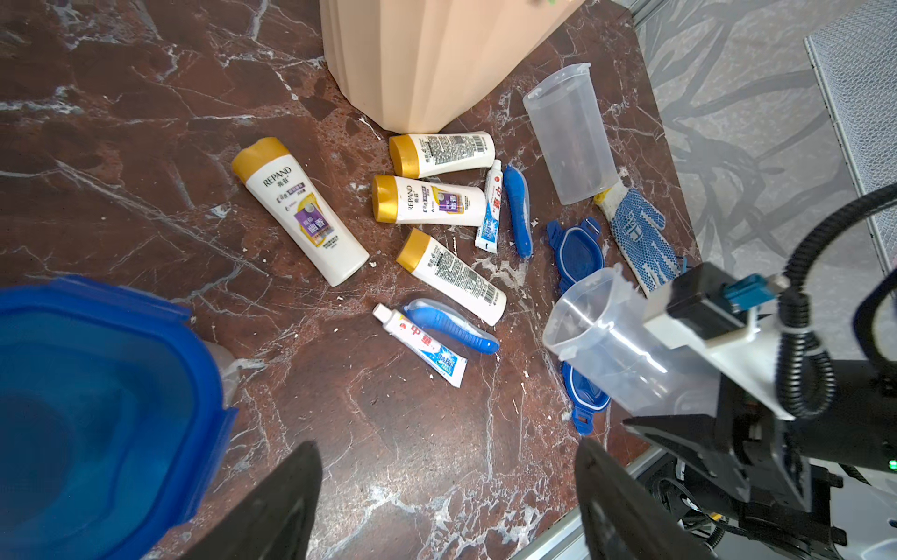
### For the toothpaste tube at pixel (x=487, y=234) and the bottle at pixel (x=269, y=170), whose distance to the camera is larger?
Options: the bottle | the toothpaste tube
the toothpaste tube

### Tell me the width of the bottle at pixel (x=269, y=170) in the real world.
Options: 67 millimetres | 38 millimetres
38 millimetres

